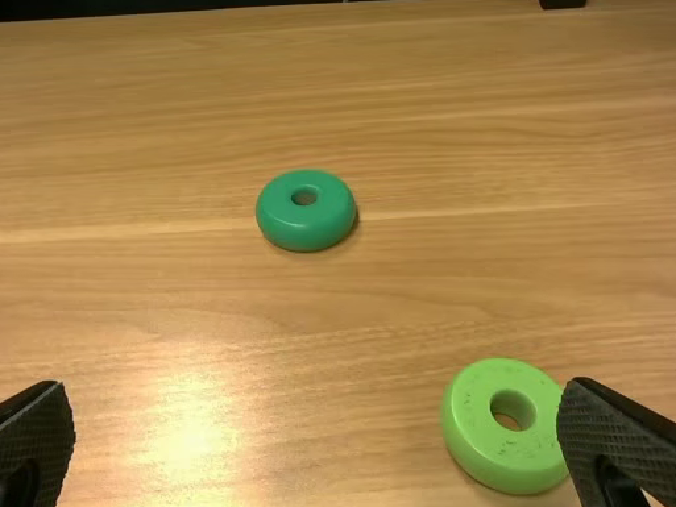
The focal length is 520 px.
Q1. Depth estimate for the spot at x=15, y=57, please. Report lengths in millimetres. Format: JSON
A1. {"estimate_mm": 475}

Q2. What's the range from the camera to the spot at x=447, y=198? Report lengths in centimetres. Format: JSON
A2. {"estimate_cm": 32.4}

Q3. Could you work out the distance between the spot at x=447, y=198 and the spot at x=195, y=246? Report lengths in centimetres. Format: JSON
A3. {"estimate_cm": 15.6}

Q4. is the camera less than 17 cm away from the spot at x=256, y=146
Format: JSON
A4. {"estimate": false}

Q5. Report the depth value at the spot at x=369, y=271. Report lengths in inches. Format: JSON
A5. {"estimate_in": 11.1}

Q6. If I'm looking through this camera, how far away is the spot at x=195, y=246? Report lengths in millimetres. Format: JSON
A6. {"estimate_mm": 294}

